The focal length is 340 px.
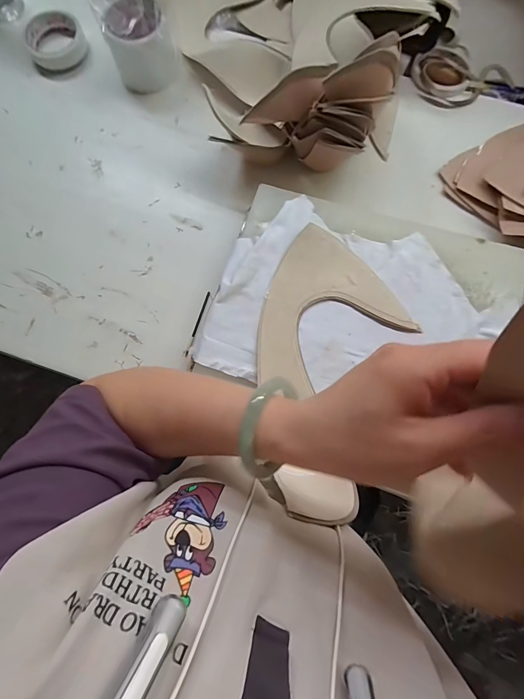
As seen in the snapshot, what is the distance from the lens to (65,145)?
0.51 meters

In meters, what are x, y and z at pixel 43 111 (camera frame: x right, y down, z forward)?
(-0.354, -0.386, 0.535)

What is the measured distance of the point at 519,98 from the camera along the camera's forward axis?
1.808 feet

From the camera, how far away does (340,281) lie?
1.342 feet

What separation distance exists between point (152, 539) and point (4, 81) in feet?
2.47

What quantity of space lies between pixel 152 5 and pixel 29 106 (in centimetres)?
25.7

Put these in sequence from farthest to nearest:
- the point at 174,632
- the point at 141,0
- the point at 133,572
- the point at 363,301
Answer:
the point at 141,0 → the point at 363,301 → the point at 133,572 → the point at 174,632

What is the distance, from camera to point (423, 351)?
0.548 feet

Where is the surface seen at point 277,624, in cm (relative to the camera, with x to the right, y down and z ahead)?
(0.8, 15.0, 18.2)

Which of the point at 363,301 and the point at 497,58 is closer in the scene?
the point at 363,301

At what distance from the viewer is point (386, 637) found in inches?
8.18

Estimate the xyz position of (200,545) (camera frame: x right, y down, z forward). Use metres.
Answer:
(-0.038, 0.121, 0.205)

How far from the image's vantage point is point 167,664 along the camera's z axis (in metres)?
0.15

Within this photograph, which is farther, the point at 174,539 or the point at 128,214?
the point at 128,214

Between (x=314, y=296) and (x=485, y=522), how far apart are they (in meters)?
0.27

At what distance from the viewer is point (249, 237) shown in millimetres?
424

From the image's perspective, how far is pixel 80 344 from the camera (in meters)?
0.44

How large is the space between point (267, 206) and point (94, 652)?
1.439 feet

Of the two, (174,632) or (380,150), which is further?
(380,150)

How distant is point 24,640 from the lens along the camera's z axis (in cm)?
13.5

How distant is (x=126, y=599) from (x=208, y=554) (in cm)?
5.1

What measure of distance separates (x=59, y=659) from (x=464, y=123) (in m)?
0.71

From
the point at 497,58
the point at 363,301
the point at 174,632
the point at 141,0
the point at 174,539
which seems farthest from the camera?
the point at 497,58
